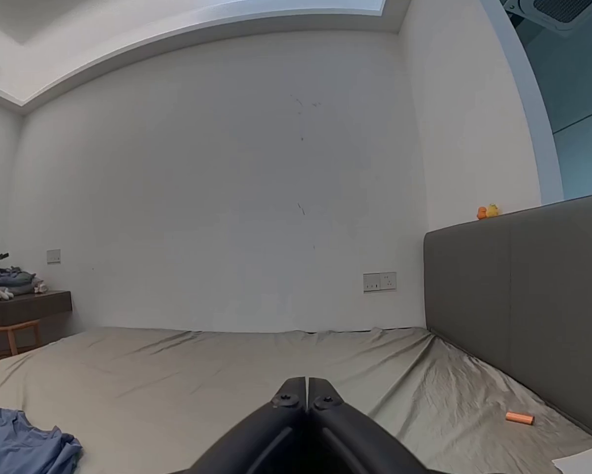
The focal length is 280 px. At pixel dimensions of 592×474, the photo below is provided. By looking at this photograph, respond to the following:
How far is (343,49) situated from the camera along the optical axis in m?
1.51

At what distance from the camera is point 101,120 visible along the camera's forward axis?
5.133ft

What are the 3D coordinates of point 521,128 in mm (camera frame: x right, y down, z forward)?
(655, -341, 612)

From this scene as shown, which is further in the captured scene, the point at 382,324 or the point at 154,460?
the point at 382,324

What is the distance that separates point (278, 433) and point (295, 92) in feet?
5.53

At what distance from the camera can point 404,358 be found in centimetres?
91.8

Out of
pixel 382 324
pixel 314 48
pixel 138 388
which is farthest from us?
pixel 314 48

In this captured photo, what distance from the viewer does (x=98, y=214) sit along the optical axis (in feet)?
4.96

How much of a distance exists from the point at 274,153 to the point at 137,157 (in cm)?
86.1

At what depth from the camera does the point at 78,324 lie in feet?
4.86

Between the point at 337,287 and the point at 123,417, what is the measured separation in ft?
3.65

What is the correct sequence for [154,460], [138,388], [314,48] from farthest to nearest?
[314,48] > [138,388] > [154,460]

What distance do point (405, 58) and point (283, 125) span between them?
35.75 inches

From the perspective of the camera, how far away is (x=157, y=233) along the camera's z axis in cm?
147.8

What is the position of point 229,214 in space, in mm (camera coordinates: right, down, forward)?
(-351, -122, 1461)

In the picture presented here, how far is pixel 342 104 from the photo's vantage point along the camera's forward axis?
147.6 cm

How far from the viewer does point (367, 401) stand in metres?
0.64

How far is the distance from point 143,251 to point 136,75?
1.25 metres

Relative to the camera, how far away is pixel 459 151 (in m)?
1.01

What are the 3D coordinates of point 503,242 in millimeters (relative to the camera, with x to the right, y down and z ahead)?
(601, 2, 668)

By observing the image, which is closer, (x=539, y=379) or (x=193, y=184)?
(x=539, y=379)

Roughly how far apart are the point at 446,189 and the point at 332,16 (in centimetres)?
127.9

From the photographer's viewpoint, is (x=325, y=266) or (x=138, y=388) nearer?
(x=138, y=388)
